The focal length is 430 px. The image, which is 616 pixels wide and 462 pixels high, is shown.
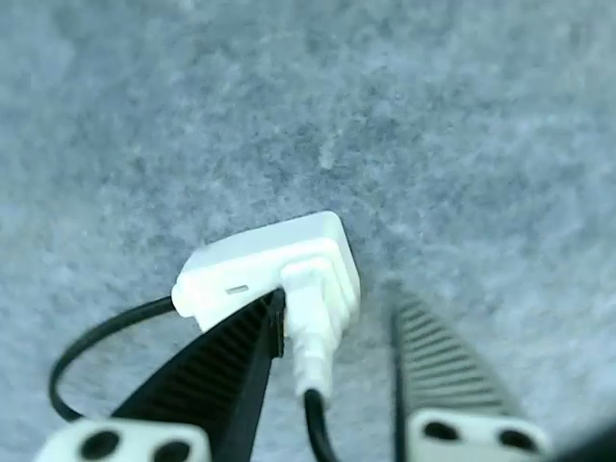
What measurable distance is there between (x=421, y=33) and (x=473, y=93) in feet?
0.057

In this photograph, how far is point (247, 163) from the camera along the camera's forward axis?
110 millimetres

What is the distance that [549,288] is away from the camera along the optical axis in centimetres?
12.7

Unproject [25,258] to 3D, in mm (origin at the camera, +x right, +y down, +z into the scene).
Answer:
(-93, 9, 143)

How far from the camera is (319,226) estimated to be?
114 millimetres

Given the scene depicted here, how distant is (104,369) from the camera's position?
18.1 cm

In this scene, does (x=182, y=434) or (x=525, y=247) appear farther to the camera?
(x=525, y=247)

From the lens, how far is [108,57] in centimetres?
9.6

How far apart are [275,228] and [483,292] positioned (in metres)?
0.065

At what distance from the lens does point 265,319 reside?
0.112 metres

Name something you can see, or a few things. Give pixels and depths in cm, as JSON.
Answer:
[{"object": "white outlet block", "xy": [260, 265], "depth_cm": 11.8}, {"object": "white two-prong plug", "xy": [314, 303], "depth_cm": 10.9}]

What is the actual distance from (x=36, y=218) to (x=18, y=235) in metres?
0.012

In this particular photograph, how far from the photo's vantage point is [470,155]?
10.2 cm

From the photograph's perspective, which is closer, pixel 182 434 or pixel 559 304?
pixel 182 434

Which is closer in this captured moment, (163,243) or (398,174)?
(398,174)

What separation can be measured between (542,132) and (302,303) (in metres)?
0.068

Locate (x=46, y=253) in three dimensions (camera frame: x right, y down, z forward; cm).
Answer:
(-8.4, 0.7, 14.0)

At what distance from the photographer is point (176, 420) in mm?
80
